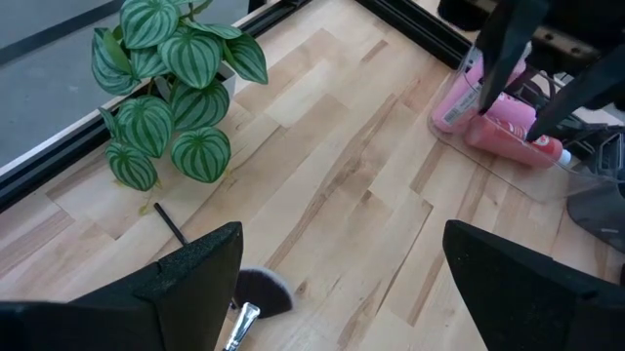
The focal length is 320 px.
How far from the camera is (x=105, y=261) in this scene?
11.99 inches

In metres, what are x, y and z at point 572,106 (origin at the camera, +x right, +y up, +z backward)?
(0.168, 0.047, -0.204)

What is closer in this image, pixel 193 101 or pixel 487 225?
pixel 193 101

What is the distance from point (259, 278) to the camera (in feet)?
1.051

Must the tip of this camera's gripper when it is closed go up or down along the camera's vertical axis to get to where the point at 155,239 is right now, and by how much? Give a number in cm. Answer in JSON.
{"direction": "down", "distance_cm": 4.4}

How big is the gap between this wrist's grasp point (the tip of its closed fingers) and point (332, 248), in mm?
267

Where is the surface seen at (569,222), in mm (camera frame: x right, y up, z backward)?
(392, -68, -482)

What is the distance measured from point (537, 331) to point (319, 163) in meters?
0.355

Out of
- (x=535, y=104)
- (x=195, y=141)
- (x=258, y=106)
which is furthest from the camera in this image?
(x=535, y=104)

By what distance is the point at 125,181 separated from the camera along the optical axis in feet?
1.040

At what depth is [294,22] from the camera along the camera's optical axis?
0.518m

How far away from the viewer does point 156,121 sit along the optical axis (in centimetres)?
30.0

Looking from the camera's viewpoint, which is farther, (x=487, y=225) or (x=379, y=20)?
(x=379, y=20)

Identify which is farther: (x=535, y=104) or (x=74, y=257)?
(x=535, y=104)

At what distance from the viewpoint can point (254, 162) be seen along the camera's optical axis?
392 millimetres

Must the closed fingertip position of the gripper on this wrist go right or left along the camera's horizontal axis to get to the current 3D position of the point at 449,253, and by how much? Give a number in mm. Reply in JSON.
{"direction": "right", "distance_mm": 34}

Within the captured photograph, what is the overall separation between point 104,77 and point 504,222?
525 mm

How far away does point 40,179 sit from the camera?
0.317m

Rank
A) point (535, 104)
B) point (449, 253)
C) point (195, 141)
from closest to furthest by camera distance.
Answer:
point (449, 253), point (195, 141), point (535, 104)

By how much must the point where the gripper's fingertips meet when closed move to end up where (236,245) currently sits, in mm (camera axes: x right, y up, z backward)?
(-35, -2, 9)

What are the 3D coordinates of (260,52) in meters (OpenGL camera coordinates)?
(-0.056, 0.128, -0.319)

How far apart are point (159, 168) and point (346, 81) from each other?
296mm

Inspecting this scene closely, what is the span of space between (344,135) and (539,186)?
32.6 centimetres

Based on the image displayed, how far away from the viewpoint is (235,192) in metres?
0.369

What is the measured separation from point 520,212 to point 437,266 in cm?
18.2

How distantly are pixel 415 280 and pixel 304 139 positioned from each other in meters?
0.225

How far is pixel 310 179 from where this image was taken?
1.314 feet
